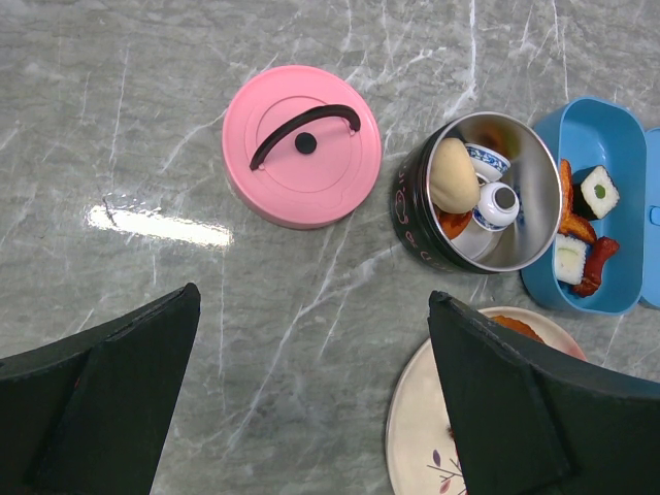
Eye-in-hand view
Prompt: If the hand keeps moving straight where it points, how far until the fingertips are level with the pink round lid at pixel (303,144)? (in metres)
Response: roughly 0.170 m

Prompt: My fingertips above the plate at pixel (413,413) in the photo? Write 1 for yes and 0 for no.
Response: 1

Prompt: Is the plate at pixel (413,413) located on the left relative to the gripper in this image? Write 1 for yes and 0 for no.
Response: 0

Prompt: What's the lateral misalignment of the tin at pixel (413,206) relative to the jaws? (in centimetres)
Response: right by 6.5 cm

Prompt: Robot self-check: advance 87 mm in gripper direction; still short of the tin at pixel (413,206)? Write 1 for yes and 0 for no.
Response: 1

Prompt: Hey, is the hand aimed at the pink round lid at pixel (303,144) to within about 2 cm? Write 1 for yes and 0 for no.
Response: 0

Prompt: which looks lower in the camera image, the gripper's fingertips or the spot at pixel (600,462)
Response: the spot at pixel (600,462)

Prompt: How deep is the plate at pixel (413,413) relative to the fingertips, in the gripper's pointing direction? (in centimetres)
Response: roughly 2.2 cm

